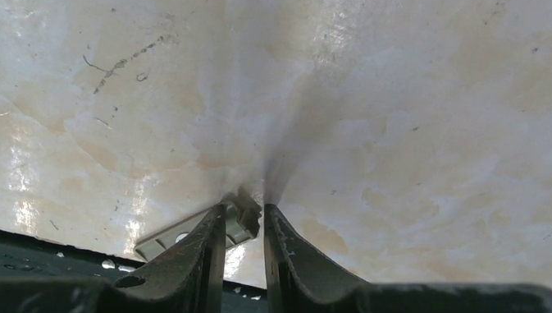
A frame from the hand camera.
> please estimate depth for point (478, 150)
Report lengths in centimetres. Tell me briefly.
Along the camera's viewing axis, point (478, 150) is 14.0 cm out.
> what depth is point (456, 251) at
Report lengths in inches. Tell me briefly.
Point (456, 251) is at a depth of 6.8 in.
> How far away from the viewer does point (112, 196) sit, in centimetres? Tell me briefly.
Point (112, 196) sits 14.4 cm from the camera.
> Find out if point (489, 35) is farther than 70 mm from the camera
yes
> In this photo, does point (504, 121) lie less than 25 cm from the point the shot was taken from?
yes
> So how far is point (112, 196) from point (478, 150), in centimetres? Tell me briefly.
The Euclidean distance from point (112, 196) to point (478, 150) measures 14.7 cm.
